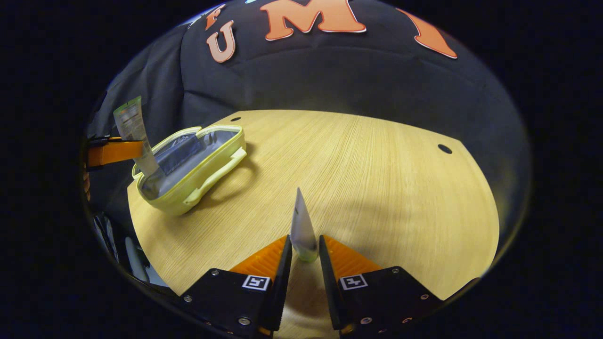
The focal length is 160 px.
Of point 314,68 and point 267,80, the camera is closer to point 314,68.
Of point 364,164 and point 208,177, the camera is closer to point 208,177.
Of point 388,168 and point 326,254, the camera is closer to point 326,254.
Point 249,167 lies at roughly 31.5 cm from the camera.
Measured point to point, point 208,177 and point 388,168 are 34.3 cm apart.
